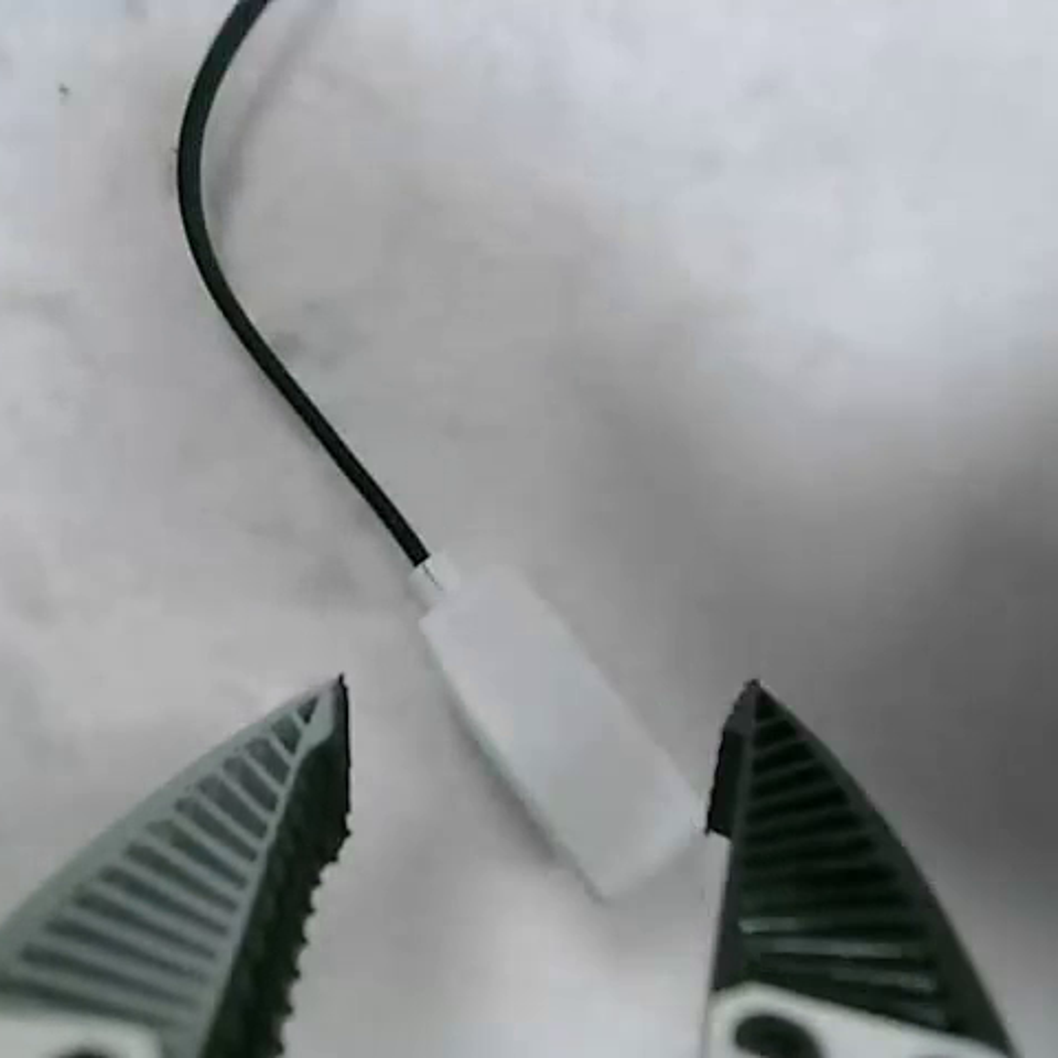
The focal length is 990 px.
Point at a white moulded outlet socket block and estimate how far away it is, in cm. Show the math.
Location: (587, 770)
Endpoints: (425, 565), (661, 864)
Size in the image = √((661 − 425)² + (864 − 565)²) = 381 px
Real size ≈ 6.5 cm
Distance from the camera = focal length × real size ÷ size in the image = 990 × 6.5 ÷ 381 = 16.9 cm
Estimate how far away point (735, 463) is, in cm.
16.5
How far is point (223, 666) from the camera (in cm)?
17.9
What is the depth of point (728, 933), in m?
0.087
